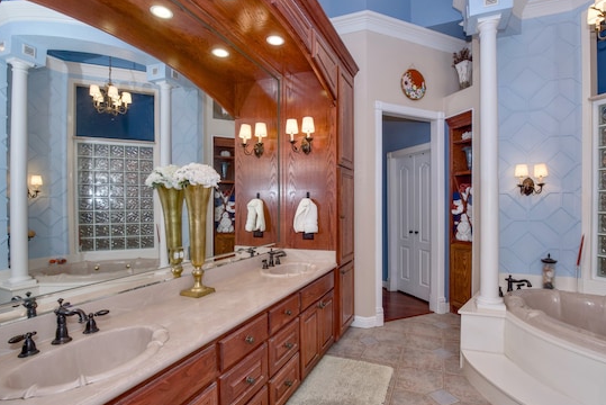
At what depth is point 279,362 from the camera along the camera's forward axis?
81.6 inches

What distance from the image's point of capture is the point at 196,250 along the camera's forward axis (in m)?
2.02

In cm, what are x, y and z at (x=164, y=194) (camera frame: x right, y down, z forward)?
(-79, -5, 197)

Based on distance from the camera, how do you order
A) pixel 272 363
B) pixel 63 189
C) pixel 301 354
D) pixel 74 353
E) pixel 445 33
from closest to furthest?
pixel 74 353, pixel 63 189, pixel 272 363, pixel 301 354, pixel 445 33

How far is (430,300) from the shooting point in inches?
167

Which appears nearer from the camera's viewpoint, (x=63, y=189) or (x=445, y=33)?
(x=63, y=189)

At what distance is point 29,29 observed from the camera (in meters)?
1.46

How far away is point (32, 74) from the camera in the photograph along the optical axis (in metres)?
1.46

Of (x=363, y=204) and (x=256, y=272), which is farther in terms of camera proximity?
(x=363, y=204)

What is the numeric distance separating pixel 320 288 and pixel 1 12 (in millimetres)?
2414

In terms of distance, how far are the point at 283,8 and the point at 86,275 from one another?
1.83m

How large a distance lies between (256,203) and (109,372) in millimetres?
2066

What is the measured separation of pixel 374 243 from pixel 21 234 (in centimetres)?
298

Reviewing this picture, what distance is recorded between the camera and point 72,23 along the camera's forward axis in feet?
5.45

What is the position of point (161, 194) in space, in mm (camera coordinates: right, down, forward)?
(-804, -45, 1969)

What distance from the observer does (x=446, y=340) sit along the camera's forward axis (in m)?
3.26

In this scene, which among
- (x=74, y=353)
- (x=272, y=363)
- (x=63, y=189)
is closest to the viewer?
(x=74, y=353)

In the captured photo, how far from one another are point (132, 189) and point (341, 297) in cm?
215

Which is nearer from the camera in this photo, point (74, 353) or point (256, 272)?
point (74, 353)

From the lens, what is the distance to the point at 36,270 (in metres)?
1.47

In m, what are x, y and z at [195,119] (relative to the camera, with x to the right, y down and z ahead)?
(-0.73, -0.56, 2.34)

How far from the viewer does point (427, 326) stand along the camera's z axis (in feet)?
11.9

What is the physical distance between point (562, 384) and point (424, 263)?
8.20 feet
